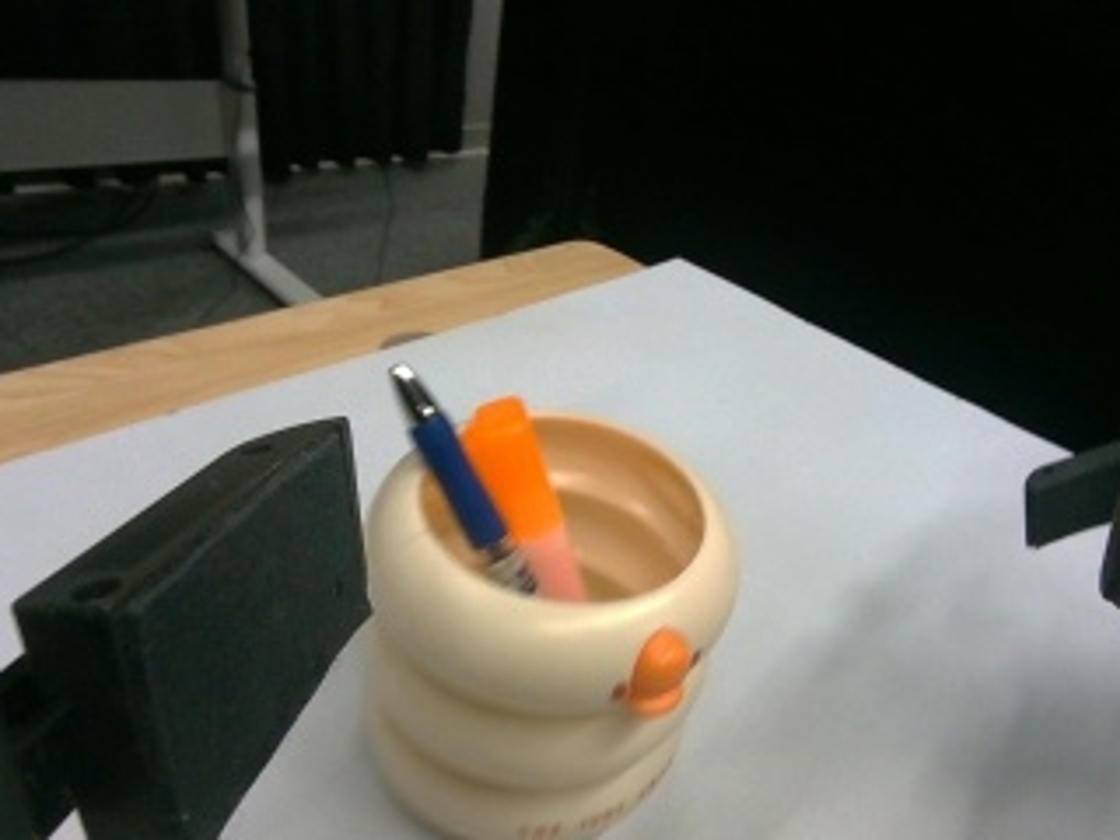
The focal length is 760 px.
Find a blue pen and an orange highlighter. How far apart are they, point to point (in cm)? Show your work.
Blue pen: pixel (432, 432), depth ≈ 19.6 cm
Orange highlighter: pixel (498, 439), depth ≈ 20.8 cm
Gap across the image ≈ 1.5 cm
Depth gap = 20.8 - 19.6 = 1.2 cm
Distance = √(gap across the image² + depth gap²) = √(1.5² + 1.2²) = 1.9 cm
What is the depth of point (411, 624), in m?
0.179
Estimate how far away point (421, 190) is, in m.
2.313
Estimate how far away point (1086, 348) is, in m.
0.916
